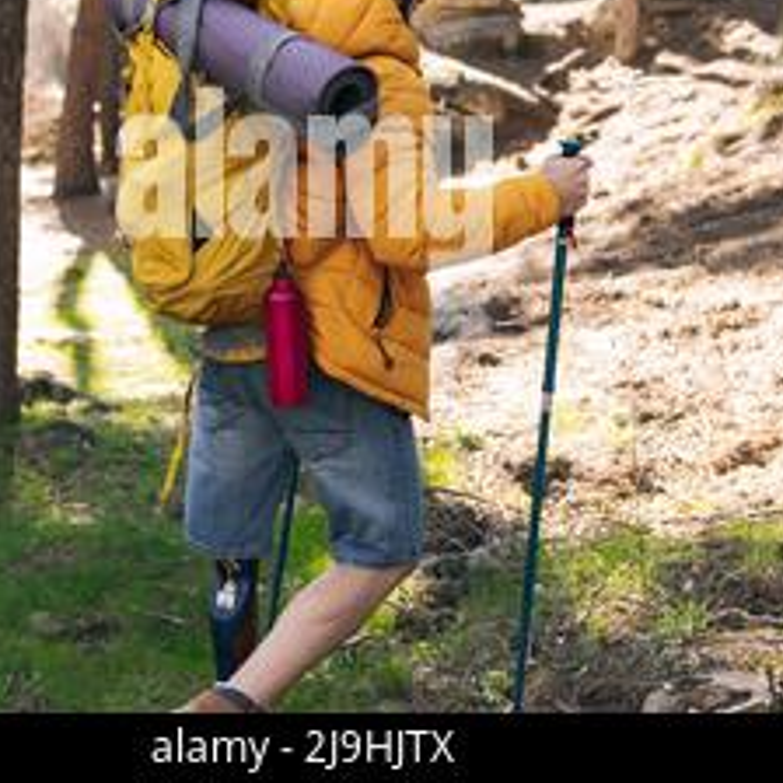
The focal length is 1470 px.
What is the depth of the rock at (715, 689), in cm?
408.6
